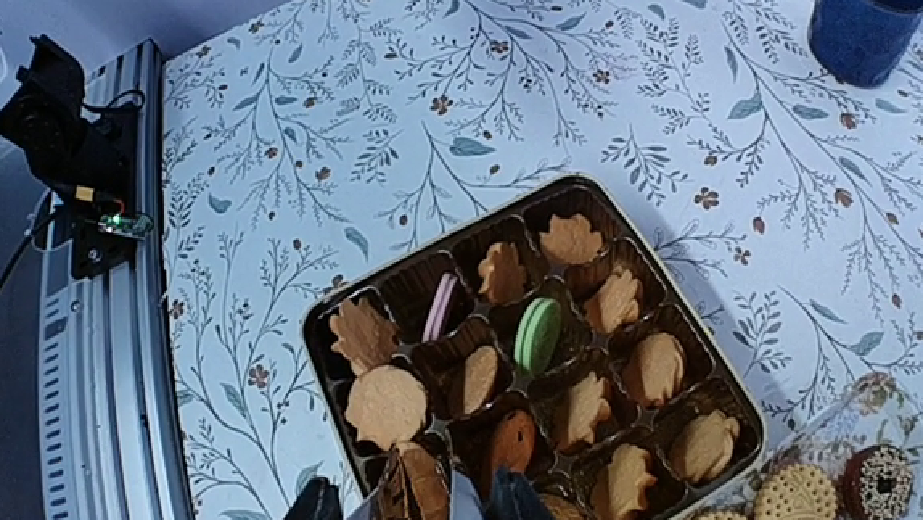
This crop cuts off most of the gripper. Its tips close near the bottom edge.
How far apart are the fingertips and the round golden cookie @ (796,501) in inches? 9.6
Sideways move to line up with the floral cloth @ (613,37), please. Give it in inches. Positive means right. 6.5
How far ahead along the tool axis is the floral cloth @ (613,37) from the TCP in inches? 14.6
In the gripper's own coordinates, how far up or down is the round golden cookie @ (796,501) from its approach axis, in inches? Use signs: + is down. 5.2
